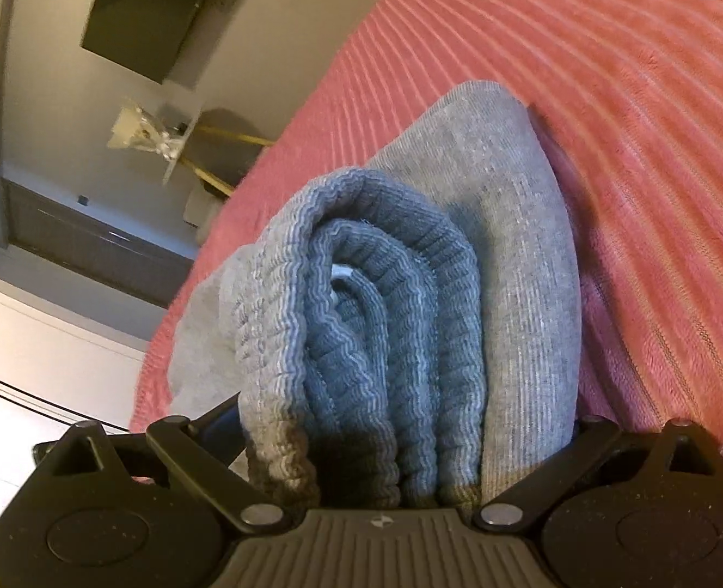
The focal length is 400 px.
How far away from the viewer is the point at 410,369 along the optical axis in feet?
0.326

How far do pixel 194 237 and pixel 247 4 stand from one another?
5.878 feet

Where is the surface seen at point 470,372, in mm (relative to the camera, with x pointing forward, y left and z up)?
(95, -26, -19)

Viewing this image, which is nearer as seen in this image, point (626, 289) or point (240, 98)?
point (626, 289)

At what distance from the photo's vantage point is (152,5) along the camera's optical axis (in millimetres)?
1403

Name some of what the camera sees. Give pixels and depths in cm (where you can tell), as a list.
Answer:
- smooth grey leg cloth (512, 237)
- dark panel (160, 3): 140.5 cm

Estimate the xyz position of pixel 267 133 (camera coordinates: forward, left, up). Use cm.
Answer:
(216.8, 54.4, 91.4)

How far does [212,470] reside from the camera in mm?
70

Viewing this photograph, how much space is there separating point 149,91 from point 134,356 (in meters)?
1.443

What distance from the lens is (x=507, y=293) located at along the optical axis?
0.314ft

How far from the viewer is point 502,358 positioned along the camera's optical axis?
0.090 m

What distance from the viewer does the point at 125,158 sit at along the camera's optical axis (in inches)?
88.00

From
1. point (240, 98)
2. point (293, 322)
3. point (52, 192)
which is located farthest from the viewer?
point (52, 192)

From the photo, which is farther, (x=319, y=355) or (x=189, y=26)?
(x=189, y=26)

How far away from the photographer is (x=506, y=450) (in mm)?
81

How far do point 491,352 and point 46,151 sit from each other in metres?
3.160

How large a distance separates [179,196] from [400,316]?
2816mm

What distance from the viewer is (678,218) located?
0.088m
